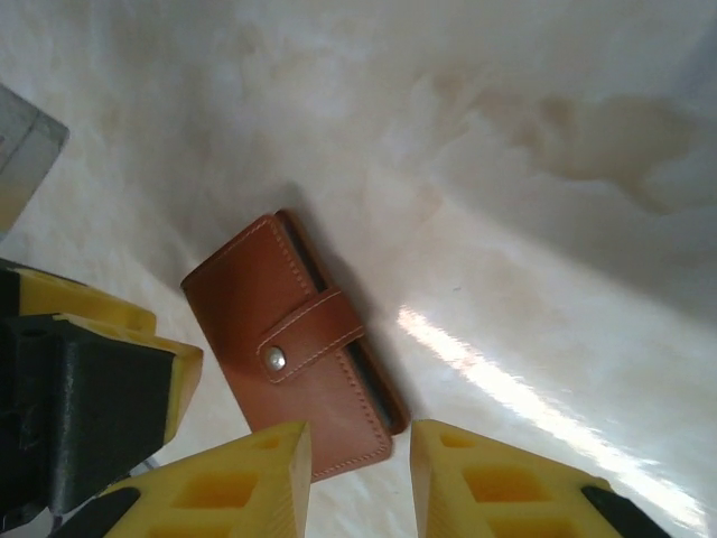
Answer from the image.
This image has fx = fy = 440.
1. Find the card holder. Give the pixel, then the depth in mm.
(286, 336), 169 millimeters
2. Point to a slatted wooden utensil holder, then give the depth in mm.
I can't tell, because I don't see any slatted wooden utensil holder.
